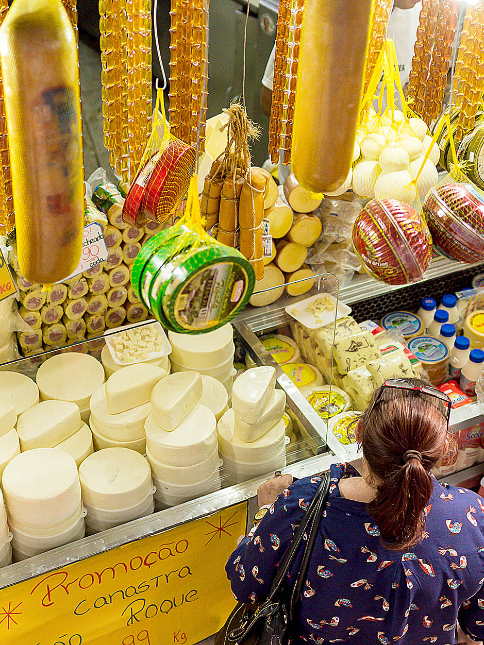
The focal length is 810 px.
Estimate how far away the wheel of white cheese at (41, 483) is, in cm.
209.6
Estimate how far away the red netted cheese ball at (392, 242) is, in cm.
169.4
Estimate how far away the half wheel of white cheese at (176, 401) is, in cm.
226.6
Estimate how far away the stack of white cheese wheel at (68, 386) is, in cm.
237.1
